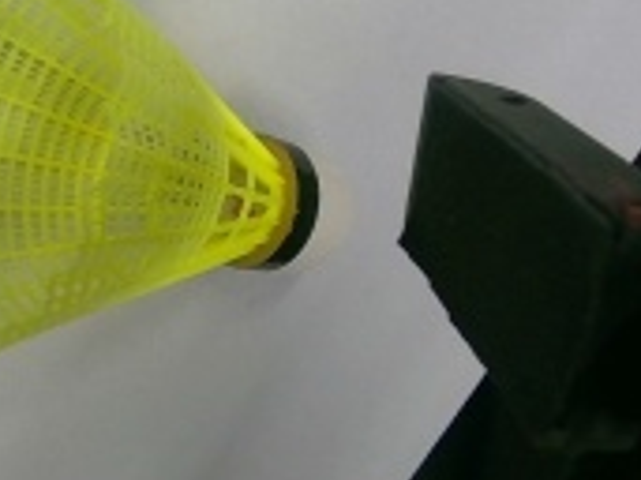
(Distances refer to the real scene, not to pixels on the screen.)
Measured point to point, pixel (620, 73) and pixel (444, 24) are 5.4 cm apart.
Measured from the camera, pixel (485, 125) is 10.0 cm away.
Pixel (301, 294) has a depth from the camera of 19.3 cm.
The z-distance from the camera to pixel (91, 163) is 14.8 cm.
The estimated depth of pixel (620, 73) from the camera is 21.9 cm.
